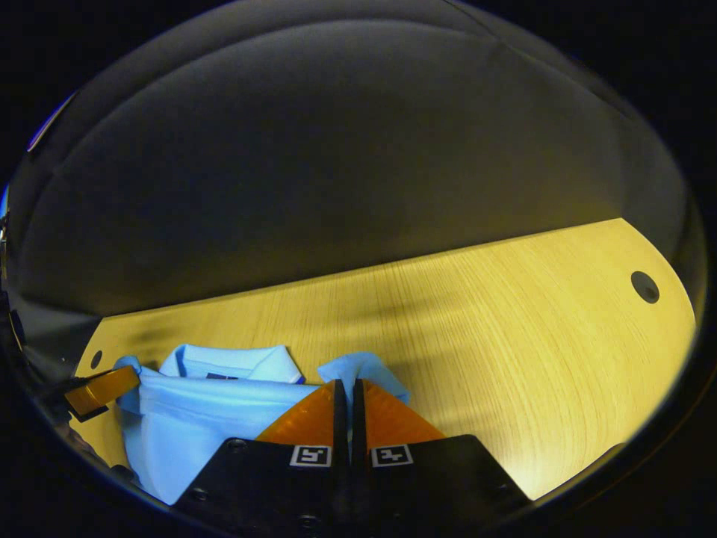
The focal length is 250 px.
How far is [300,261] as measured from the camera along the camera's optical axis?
241 millimetres

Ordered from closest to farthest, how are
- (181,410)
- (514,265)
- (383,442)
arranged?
(383,442) < (181,410) < (514,265)

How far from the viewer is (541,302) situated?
0.170m

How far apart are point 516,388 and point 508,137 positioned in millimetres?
222

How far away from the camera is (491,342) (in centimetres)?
16.0

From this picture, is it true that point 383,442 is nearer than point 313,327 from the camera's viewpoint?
Yes

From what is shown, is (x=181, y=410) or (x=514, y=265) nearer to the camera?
(x=181, y=410)

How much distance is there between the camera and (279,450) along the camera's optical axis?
5.6 cm

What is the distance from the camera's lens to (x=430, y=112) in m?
0.126

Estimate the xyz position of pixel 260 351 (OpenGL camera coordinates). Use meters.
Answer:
(-0.089, -0.085, -0.193)

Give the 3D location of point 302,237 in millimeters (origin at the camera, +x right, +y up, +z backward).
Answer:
(-51, 33, -214)

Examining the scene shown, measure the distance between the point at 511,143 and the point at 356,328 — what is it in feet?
0.759

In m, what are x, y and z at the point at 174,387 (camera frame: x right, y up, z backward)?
(-0.178, -0.130, -0.152)

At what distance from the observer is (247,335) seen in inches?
8.54

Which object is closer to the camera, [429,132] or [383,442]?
[383,442]

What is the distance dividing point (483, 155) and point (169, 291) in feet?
1.313

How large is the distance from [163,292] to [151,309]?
93 millimetres

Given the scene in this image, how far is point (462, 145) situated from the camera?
0.150 m

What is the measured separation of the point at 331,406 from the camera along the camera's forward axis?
0.101m

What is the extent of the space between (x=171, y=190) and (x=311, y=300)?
181mm

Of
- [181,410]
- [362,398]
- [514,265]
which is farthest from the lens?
[514,265]

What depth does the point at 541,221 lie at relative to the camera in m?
0.225
